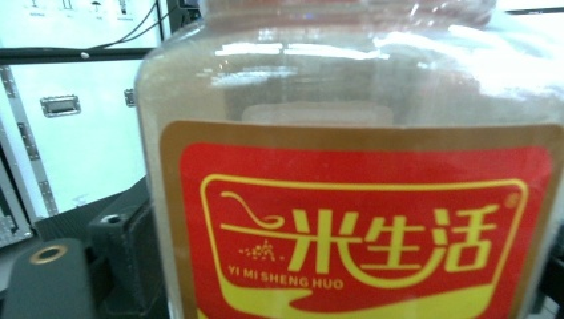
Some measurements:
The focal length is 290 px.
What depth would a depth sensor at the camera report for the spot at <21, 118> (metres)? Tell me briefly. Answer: Approximately 1.38 m.
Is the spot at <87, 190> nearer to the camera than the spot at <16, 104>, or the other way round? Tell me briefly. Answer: The spot at <16, 104> is nearer the lens.
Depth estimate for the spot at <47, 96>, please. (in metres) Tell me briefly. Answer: That's 1.42 m.
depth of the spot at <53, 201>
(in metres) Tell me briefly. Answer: 1.56 m from the camera.
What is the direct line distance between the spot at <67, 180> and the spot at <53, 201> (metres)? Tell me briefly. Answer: Around 0.13 m, point to point.
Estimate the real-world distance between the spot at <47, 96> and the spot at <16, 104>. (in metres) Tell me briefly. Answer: It comes to 0.12 m.
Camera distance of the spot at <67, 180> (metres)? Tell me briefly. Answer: Depth: 1.58 m.
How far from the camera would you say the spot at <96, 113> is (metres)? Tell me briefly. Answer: 1.59 m, roughly.
